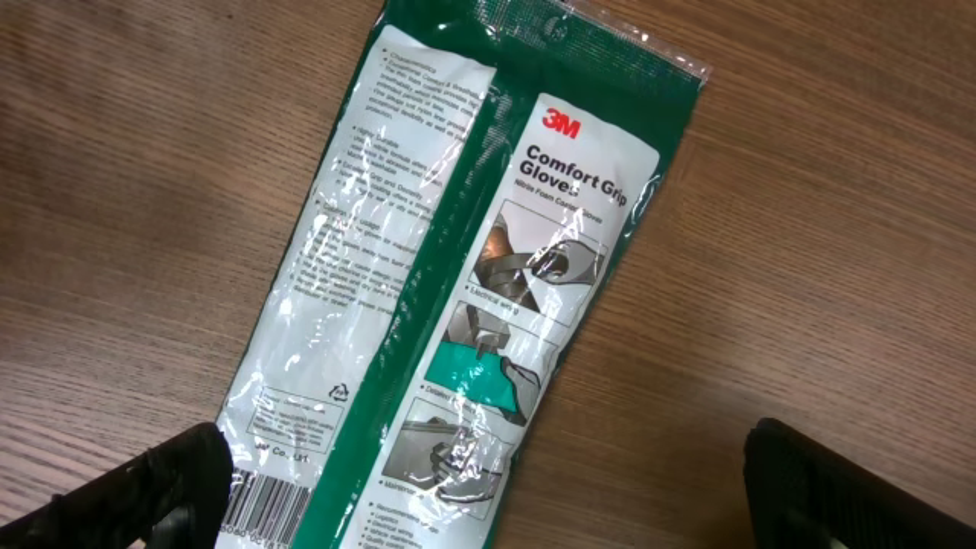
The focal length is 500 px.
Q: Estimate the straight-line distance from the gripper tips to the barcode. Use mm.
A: 167 millimetres
